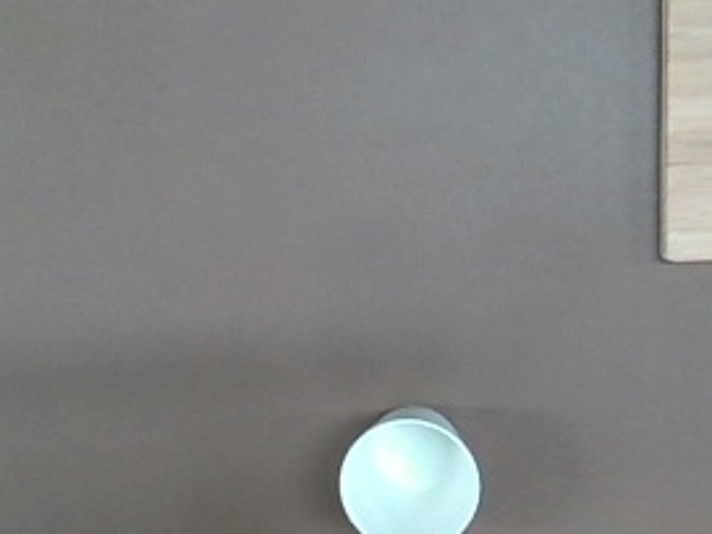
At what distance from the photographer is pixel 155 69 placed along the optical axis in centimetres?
62.0

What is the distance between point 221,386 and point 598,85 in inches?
11.35

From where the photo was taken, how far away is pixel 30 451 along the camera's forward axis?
64.6 centimetres

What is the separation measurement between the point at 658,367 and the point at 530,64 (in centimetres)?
19.5

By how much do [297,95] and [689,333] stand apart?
0.27 meters

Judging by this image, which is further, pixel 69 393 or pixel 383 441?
pixel 69 393

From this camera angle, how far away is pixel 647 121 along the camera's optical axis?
1.957ft

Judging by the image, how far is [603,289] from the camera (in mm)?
606

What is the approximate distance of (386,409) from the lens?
62.3 cm

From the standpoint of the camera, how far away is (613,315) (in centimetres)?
60.6

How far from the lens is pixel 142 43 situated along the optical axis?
62.0 cm

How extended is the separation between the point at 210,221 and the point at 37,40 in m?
0.14

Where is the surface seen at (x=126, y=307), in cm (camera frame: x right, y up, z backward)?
(-14.1, -2.6, -63.3)

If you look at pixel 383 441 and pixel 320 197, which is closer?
pixel 383 441

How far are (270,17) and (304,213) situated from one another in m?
0.11

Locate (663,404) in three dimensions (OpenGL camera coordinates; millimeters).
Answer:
(188, -84, -607)

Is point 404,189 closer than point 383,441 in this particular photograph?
No

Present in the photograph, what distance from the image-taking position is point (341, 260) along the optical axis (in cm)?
61.9

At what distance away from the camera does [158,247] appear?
62.8 centimetres

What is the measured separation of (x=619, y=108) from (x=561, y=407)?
0.588ft

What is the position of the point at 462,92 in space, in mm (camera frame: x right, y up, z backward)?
(62, 99, -605)
